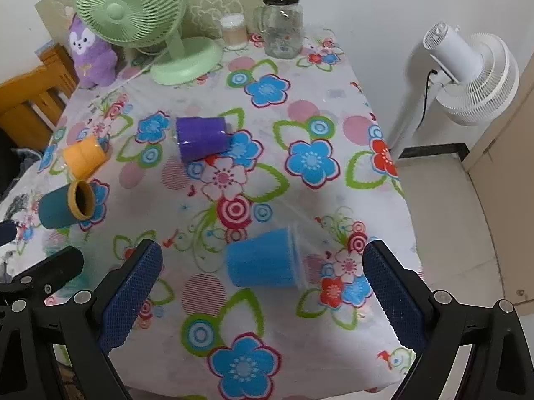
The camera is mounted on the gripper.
Q: If I tell you to grab whichever is farther left in the image, which do you take, the orange cup located at (86, 155) or the light blue cup located at (267, 259)?
A: the orange cup
Q: Facing the camera, which way do I nudge the purple cup located at (201, 136) so it gets nearer the orange cup located at (86, 155), my right or left?
A: right
Q: Cropping in from just one edge, from which edge, top or bottom, would the purple cup located at (201, 136) survive longer than the light blue cup located at (267, 259)?
A: bottom
